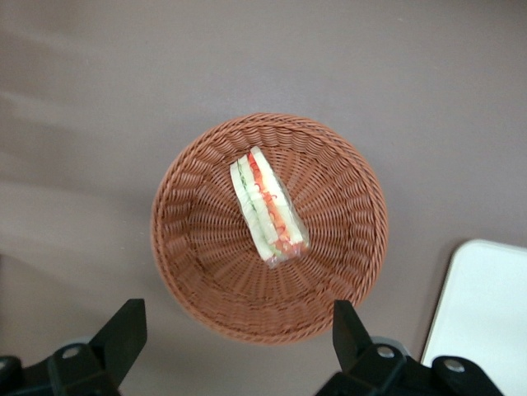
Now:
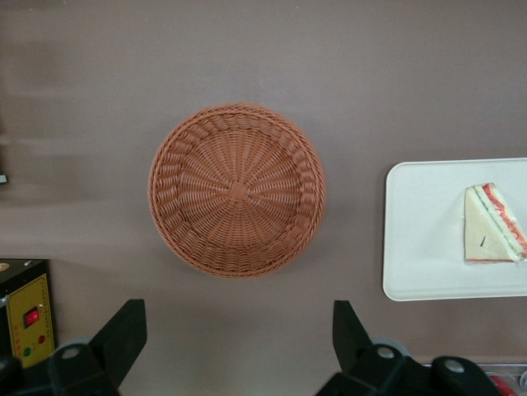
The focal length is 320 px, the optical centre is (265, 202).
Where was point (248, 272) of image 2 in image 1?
[257, 336]
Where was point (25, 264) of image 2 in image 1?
out of view
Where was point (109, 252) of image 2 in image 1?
[82, 263]
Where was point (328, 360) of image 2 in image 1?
out of view
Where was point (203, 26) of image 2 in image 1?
[278, 11]
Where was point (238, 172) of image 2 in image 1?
hidden
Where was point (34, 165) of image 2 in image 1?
[12, 129]
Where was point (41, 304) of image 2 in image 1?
out of view
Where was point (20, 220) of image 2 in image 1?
out of view
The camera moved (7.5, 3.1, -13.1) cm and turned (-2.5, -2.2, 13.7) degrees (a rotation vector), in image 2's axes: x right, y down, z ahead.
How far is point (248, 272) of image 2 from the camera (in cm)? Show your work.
In image 1: (257, 336)
Lens distortion: small
Corrected for the turn = (257, 336) rotated by (2.5, 2.2, -13.7) degrees = (299, 317)
Disparity in x = 299 − 248 = 51 px
Pixels from centre = 299 − 265 = 34 px
Depth = (focal length × move right − pixels from centre × move ahead) / disparity = (320 × 7.5 − 34 × (-13.1)) / 51 = (2400 − (-445.4)) / 51 = 2845.4 / 51 = 55.8 cm
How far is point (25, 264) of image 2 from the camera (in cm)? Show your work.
In image 1: out of view, so can't triangulate
Depth by eye ≈ 57.2 cm
